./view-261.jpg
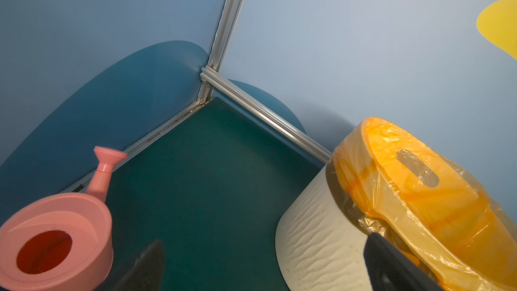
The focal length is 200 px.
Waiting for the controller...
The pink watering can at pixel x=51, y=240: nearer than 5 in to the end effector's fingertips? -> no
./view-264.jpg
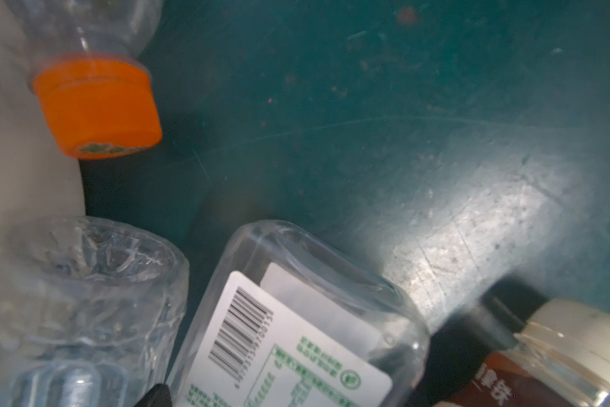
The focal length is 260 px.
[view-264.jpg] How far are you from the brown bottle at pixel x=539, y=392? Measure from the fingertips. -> The brown bottle at pixel x=539, y=392 lies roughly 3.6 in from the fingertips.
